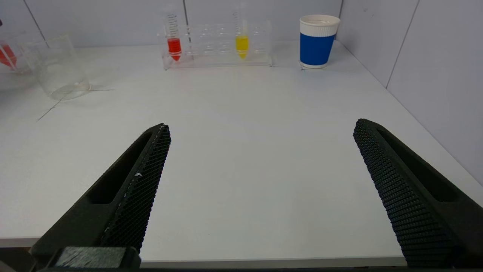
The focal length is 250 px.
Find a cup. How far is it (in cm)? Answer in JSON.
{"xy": [319, 25], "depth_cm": 45.4}
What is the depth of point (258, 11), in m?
0.627
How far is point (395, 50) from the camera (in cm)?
40.9
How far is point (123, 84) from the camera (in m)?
0.489
